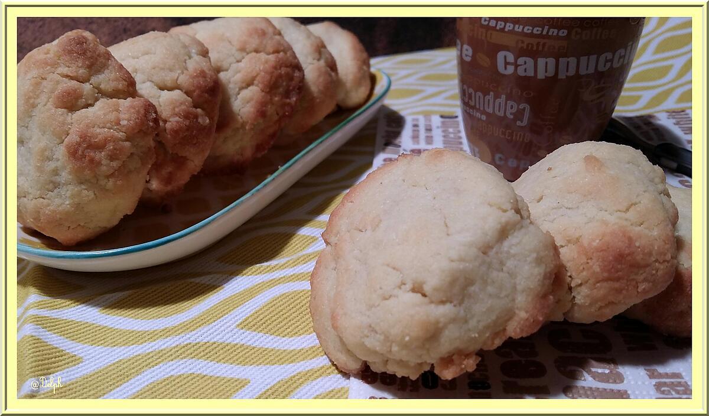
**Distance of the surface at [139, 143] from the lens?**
around 279 mm

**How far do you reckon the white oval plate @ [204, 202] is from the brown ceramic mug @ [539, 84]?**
around 158 mm

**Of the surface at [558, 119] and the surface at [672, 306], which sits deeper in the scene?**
the surface at [558, 119]

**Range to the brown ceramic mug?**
around 290 mm

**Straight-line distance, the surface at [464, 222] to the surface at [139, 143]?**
around 140 mm

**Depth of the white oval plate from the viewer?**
around 320 mm

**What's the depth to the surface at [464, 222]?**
around 218 mm

